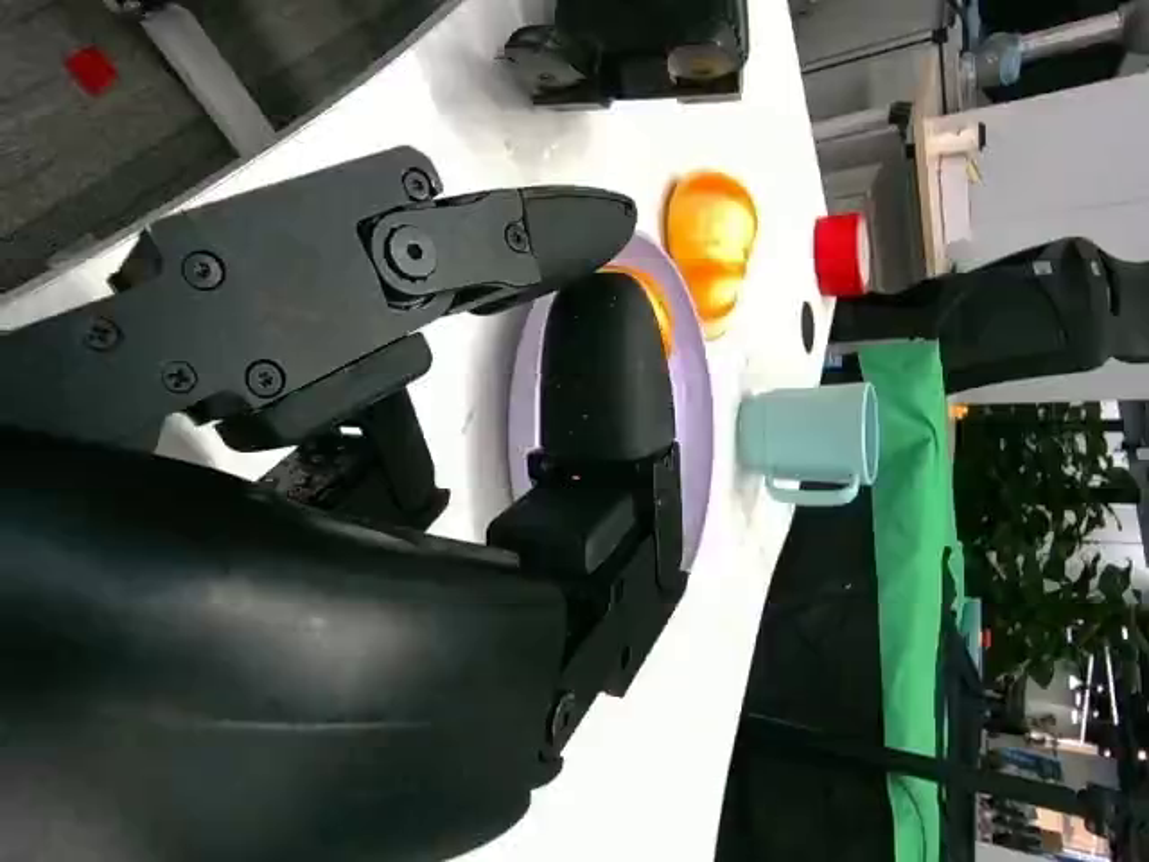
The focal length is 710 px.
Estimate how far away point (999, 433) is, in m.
3.929
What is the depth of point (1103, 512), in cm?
394.5
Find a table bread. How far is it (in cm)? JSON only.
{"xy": [710, 223], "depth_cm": 42.2}
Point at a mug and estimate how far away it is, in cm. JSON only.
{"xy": [808, 440], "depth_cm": 52.1}
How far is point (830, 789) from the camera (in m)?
0.795
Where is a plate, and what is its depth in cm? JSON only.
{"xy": [699, 487], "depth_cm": 40.7}
